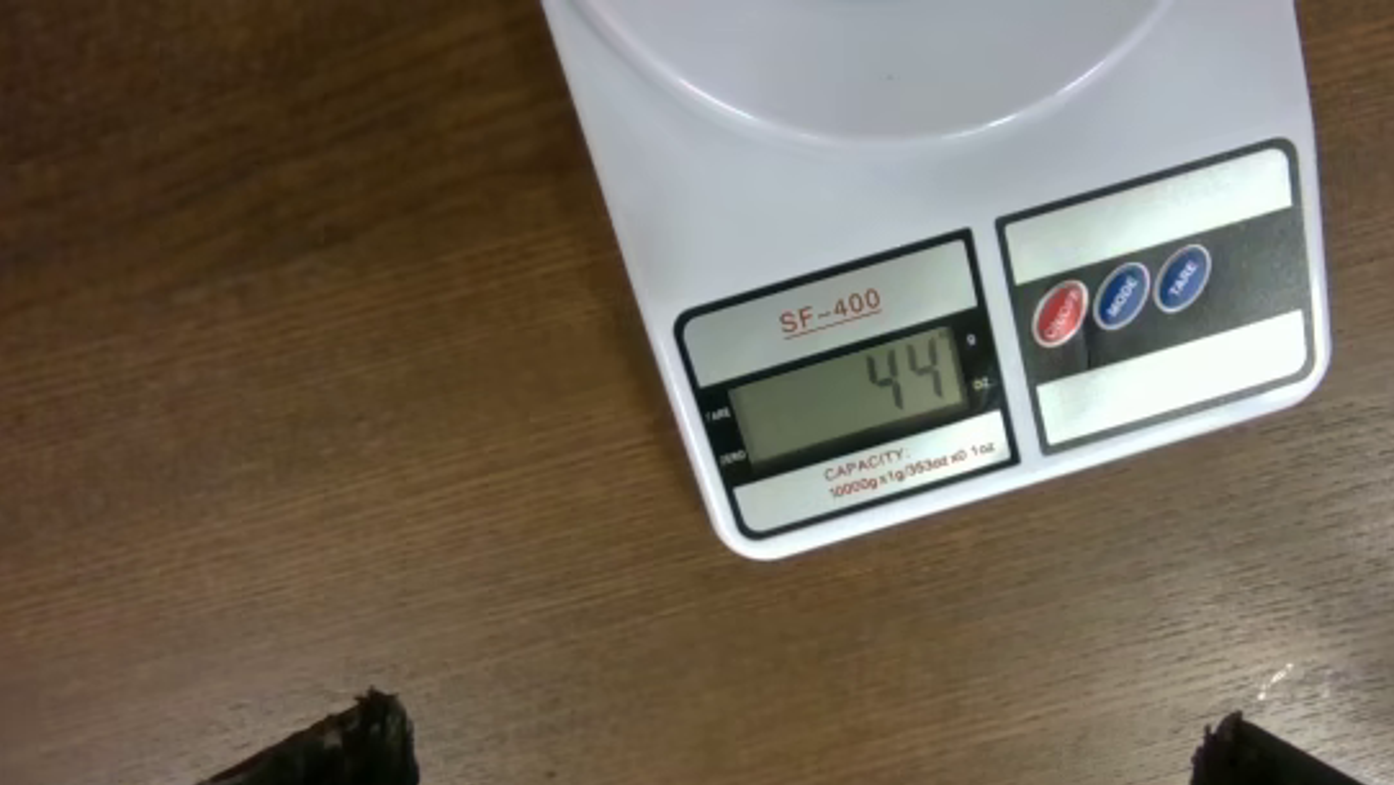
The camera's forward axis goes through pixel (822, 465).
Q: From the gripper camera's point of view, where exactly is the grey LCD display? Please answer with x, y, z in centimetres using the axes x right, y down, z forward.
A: 1.6, -1.9, 19.1
